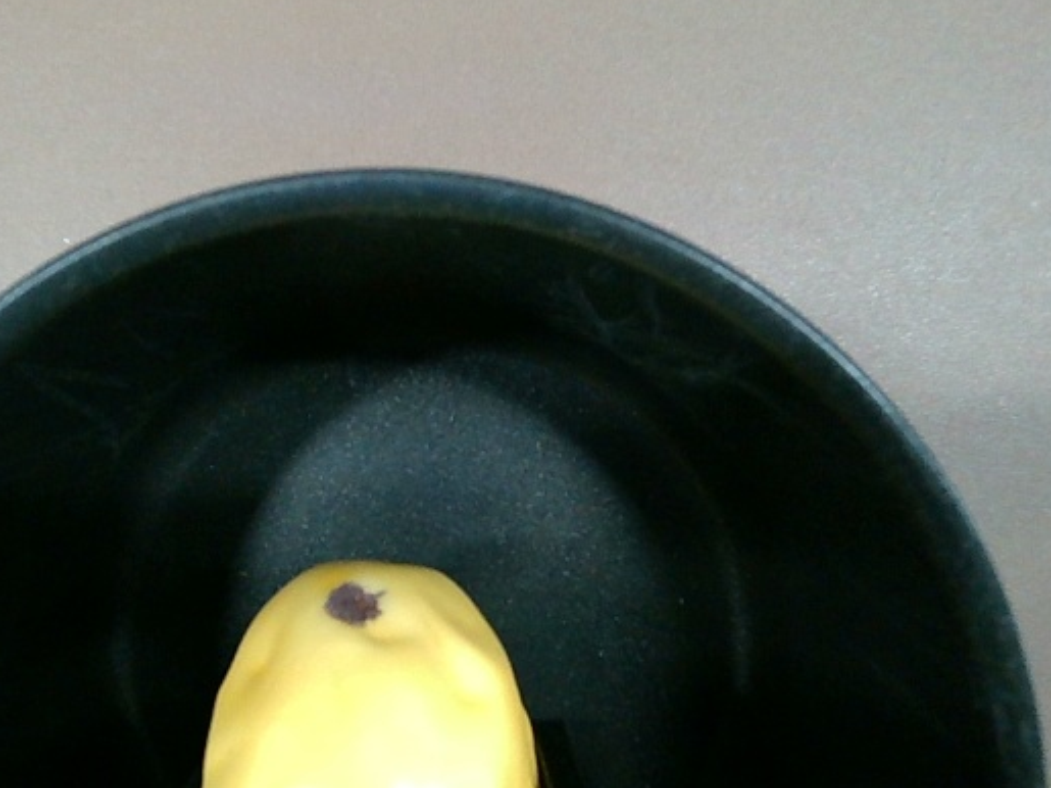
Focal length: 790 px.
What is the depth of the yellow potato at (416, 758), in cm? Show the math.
Real size ≈ 5.1 cm
Edges: (205, 758), (535, 758)
Size in pixels = 535 − 205 = 330 px
Distance = focal length × real size / size in pixels = 790 × 5.1 / 330 = 12.2 cm
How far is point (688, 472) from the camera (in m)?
0.174
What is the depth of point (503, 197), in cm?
9.4
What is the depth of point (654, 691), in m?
0.180
